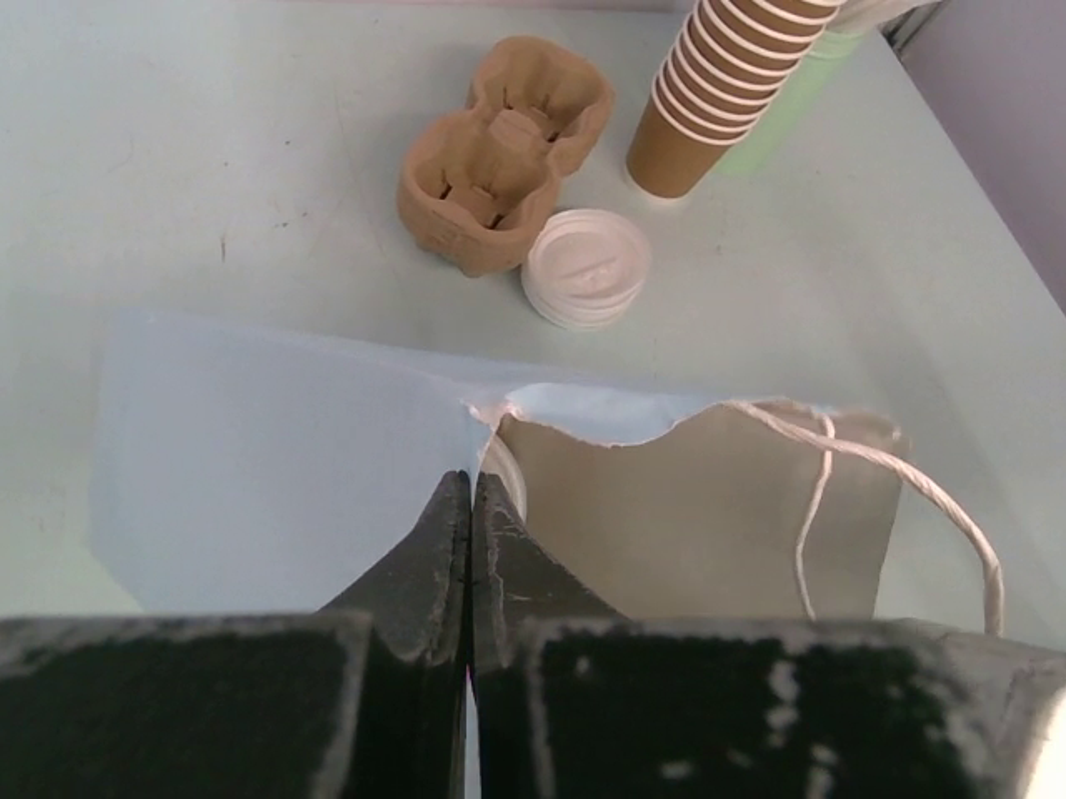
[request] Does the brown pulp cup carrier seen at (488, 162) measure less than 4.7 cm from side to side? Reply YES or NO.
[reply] NO.
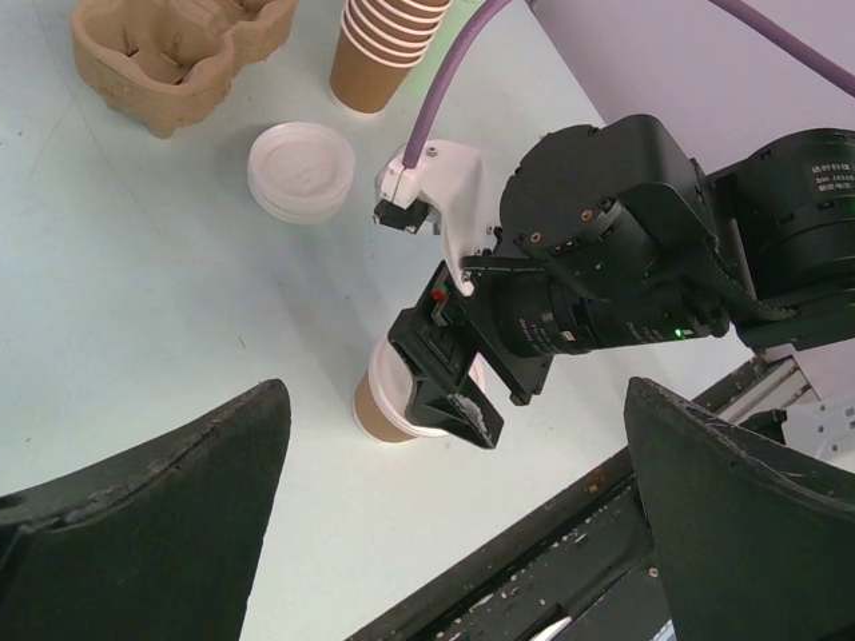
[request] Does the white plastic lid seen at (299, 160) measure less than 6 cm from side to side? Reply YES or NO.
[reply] NO.
